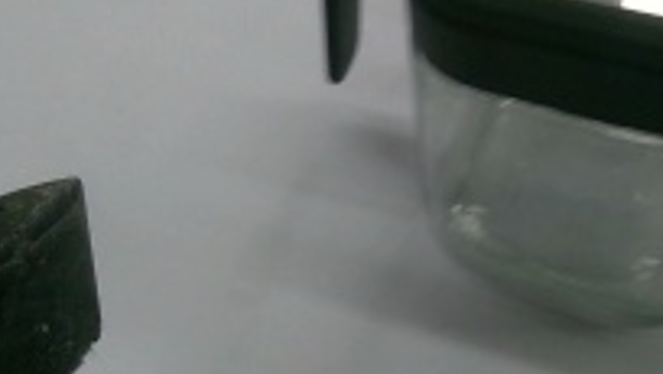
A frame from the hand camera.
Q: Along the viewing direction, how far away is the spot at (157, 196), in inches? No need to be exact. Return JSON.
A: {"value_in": 8}
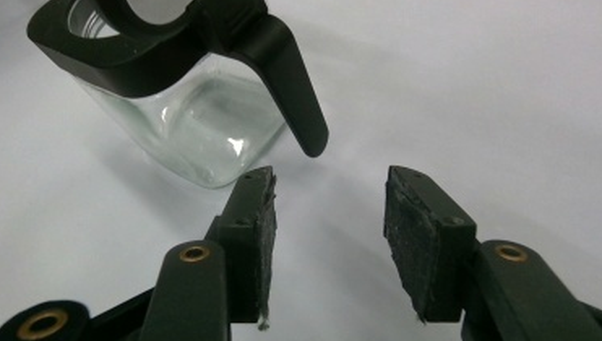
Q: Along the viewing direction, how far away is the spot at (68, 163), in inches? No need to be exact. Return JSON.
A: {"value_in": 8}
